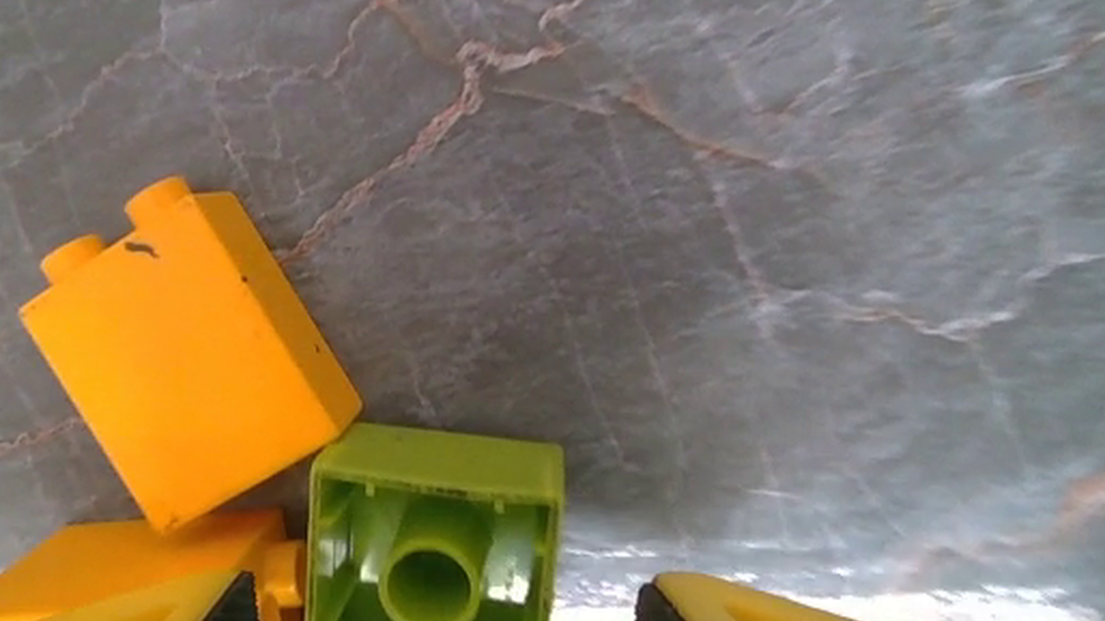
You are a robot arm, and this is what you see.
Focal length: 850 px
If you cropped rows off the bottom of the photo one at a time, which of the green lego located at <433, 546> or the orange lego located at <179, 340> would disappear first?
A: the orange lego
B: the green lego
-> B
If a zoomed-in crop is centered on the orange lego located at <179, 340> and I want it on the green lego located at <433, 546> instead, which way do I slide the crop, right or left?
A: left
B: right
-> B
If this photo were rotated 90 degrees counterclockwise, would the orange lego located at <179, 340> end up nearer the bottom or top?
A: top
B: bottom
-> B
